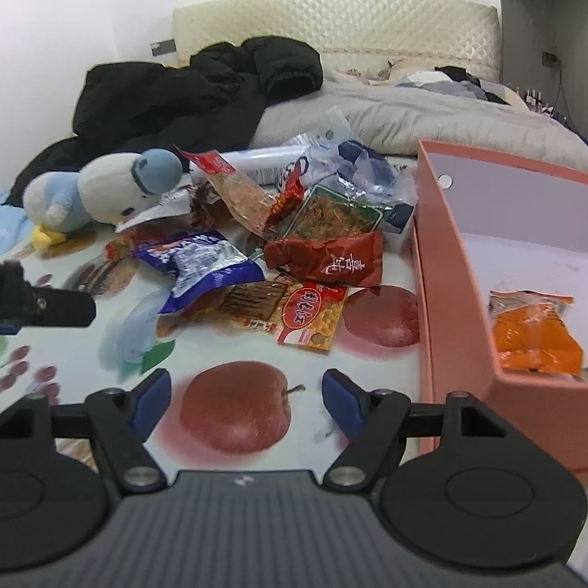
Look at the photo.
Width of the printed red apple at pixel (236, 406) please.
around 0.082 meters
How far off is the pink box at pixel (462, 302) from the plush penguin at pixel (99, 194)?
around 0.442 meters
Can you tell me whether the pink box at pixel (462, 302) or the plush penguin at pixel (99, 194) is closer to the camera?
the pink box
